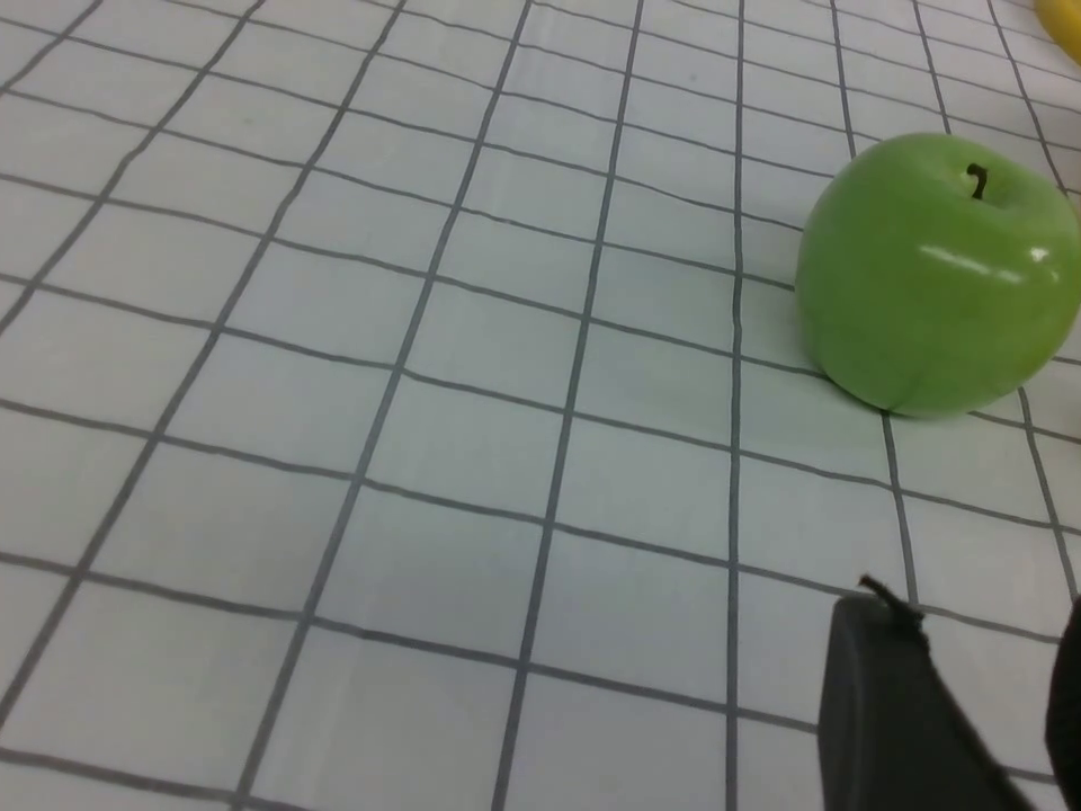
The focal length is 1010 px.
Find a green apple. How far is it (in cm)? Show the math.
Position in the image: (944, 240)
Endpoints: (810, 214), (1060, 345)
Size in pixels = sqrt((1060 - 810)**2 + (345 - 214)**2) = 282 px
True size ~ 8.0 cm
Distance from the camera = focal length * true size / size in pixels = 1010 * 8.0 / 282 = 28.7 cm
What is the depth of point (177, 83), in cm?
34.8
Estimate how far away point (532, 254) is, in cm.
33.1
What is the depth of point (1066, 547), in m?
0.298
